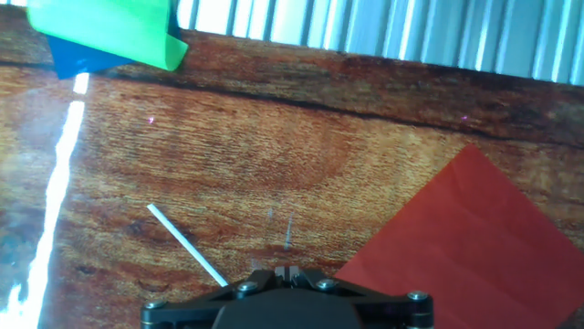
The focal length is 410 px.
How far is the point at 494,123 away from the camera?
1.132 feet

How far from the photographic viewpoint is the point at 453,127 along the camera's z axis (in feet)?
1.141

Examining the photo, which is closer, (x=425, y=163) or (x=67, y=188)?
(x=425, y=163)

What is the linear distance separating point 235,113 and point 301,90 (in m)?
0.061

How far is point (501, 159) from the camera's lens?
1.128 ft

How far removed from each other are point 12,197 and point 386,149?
0.343m

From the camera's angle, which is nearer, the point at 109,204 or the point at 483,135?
the point at 483,135

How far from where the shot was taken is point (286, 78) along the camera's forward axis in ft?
1.173

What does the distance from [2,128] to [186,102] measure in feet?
0.573

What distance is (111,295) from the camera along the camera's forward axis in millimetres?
377

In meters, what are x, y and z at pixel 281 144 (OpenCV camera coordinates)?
(-0.012, -0.014, 0.359)

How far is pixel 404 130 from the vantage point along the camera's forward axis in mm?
351

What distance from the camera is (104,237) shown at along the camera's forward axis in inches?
14.78

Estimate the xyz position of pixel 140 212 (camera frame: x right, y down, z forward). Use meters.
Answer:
(-0.138, 0.046, 0.372)

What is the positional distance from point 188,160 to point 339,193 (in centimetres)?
13.7

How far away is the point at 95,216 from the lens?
375 millimetres

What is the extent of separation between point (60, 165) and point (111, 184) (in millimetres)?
51

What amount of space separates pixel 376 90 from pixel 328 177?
0.277ft

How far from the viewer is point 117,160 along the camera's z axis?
14.65 inches

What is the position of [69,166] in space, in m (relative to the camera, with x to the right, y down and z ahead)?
(-0.204, 0.005, 0.376)
